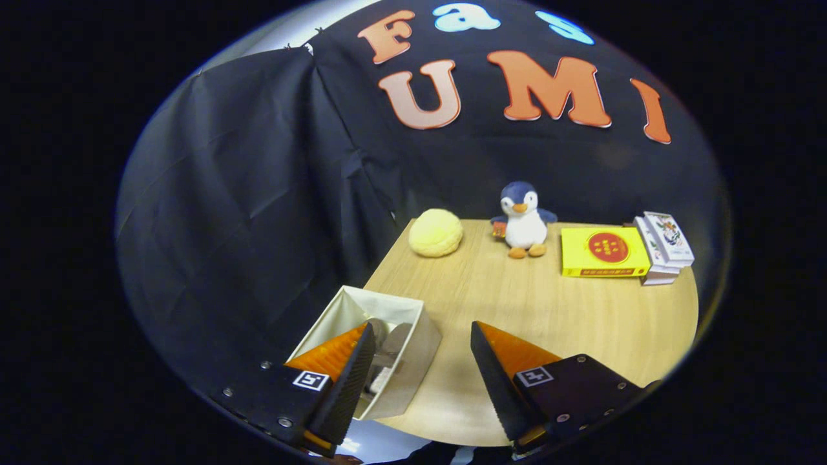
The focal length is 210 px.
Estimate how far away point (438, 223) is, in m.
0.609
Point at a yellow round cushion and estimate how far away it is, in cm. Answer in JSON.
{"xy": [435, 232], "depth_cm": 59.5}
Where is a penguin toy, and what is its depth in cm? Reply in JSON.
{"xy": [522, 221], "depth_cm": 51.5}
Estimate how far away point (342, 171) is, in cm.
88.1
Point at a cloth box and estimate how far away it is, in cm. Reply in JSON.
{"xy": [413, 349], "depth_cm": 28.9}
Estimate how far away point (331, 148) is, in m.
0.808
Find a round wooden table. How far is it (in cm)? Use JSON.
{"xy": [549, 310], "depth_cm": 39.0}
